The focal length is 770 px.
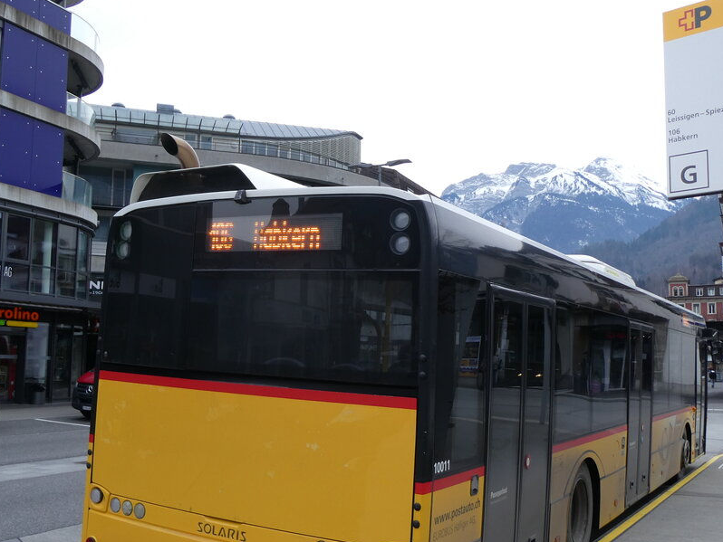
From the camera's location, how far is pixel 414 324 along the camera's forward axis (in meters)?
4.33

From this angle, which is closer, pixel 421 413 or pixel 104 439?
pixel 421 413

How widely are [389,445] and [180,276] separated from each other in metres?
1.95

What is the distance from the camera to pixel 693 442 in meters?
13.4

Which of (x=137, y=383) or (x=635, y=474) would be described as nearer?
(x=137, y=383)

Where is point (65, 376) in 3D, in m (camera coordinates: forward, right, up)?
(28.54, -11.05, -3.97)

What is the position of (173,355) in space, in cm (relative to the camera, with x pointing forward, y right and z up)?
(515, -127, -57)

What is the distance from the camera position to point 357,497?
4268mm

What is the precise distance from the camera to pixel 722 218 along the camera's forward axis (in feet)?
144

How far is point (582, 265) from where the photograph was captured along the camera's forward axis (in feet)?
24.0

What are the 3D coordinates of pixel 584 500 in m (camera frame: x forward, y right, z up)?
(7.24, 2.12, -2.19)

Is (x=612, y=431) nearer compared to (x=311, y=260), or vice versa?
(x=311, y=260)

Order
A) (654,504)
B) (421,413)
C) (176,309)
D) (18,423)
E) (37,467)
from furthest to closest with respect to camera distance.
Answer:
(18,423) > (37,467) > (654,504) > (176,309) > (421,413)

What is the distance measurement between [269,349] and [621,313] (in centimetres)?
496

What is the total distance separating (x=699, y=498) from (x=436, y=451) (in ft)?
26.3

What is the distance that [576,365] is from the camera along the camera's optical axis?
22.3 feet

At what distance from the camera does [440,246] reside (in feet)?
14.6

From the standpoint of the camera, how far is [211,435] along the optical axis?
4.85m

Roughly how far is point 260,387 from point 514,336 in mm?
1859

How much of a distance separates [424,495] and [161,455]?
74.9 inches

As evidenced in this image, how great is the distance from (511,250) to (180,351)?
2422 millimetres

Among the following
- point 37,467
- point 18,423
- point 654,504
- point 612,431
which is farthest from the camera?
point 18,423

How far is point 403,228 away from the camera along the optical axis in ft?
14.6
